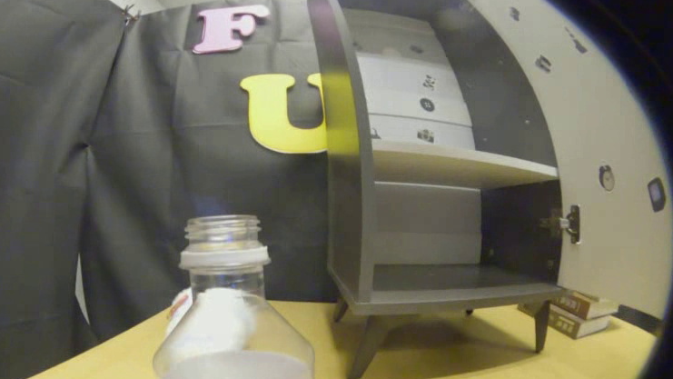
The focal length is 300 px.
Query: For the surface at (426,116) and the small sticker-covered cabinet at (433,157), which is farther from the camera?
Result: The surface at (426,116) lies farther out.
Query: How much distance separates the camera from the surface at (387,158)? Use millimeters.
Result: Estimated at 402 mm.
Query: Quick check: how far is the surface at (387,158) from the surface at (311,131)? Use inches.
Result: I get 18 in.
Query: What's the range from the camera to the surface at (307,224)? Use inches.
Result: 30 in from the camera.
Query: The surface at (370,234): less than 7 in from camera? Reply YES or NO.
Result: NO.
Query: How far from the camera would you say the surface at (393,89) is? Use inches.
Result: Estimated at 28 in.
